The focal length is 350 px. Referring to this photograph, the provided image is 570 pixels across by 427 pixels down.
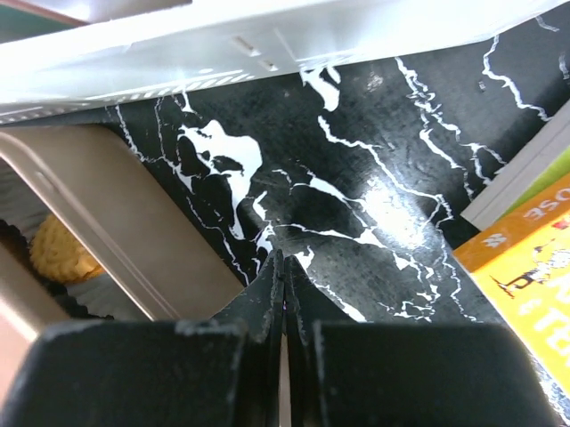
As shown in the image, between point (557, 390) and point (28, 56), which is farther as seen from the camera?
point (557, 390)

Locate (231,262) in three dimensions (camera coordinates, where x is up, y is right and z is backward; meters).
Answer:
(-0.023, -0.028, -0.173)

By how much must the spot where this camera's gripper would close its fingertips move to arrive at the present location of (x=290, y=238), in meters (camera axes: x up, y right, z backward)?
(0.009, 0.003, -0.017)

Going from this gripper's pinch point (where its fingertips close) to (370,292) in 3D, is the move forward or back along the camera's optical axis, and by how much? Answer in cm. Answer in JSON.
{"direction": "forward", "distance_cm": 2.1}

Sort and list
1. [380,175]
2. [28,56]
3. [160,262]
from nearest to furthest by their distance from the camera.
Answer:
[28,56]
[160,262]
[380,175]

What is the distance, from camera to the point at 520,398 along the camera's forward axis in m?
0.03

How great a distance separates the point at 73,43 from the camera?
63mm

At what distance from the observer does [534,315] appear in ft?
0.37

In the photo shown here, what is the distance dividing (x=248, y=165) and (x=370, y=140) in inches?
2.15

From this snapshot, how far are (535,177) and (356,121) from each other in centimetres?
7.0

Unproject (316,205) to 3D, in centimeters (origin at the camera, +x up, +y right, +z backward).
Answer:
(0.6, 1.3, -16.0)

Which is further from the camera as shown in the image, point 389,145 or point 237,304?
point 389,145

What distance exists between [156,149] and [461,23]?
0.424 ft

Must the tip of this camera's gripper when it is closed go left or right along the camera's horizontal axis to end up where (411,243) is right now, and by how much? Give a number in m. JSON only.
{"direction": "right", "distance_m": 0.059}

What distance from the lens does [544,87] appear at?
13.6cm

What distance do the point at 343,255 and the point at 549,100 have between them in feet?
0.35

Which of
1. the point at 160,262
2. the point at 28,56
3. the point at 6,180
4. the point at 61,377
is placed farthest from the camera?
the point at 6,180

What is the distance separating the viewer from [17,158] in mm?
105

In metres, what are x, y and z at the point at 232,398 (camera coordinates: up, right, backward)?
(-0.018, -0.005, -0.034)

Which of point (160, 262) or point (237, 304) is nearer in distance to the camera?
point (237, 304)

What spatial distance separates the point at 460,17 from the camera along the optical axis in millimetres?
86

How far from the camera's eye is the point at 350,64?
0.465ft

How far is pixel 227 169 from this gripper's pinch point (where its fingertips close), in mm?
50

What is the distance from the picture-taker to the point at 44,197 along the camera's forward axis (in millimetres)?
103

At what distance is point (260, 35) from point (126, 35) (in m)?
0.03

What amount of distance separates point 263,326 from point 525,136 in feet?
0.45

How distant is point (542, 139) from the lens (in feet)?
0.44
